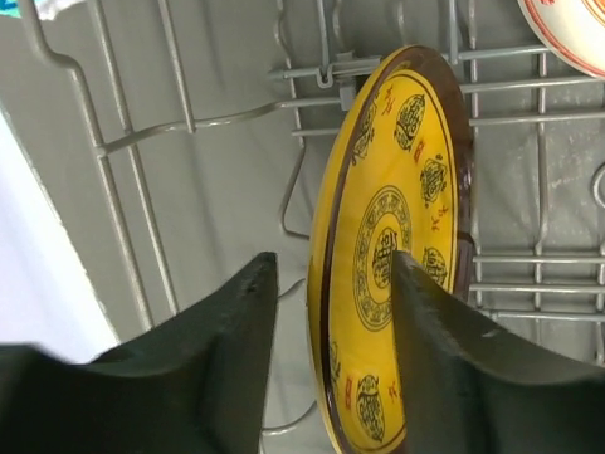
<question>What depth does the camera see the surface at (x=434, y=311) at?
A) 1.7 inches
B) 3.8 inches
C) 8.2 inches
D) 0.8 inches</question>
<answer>B</answer>
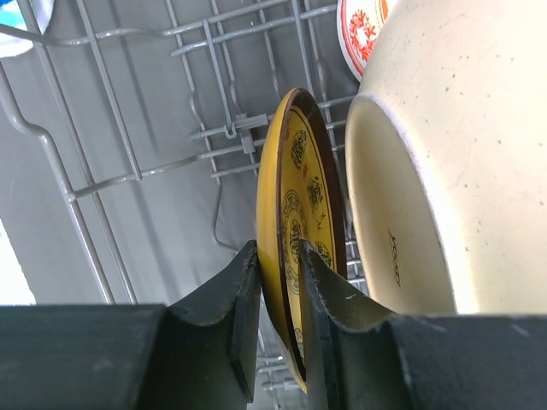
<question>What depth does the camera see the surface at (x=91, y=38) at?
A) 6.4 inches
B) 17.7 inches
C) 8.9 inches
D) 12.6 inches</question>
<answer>C</answer>
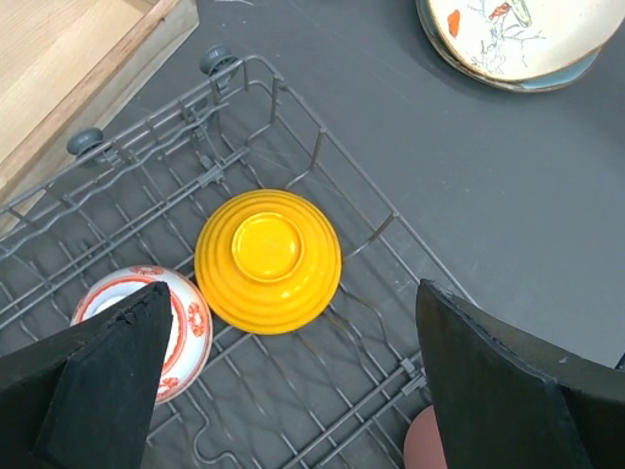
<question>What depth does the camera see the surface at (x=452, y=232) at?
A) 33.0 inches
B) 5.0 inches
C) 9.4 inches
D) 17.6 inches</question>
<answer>D</answer>
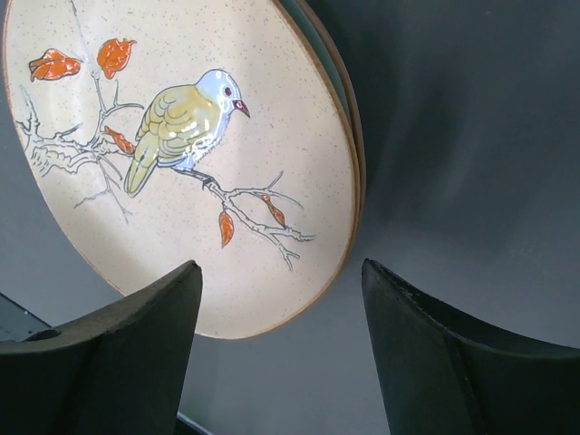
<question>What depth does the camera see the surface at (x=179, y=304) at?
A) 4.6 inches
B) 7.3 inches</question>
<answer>A</answer>
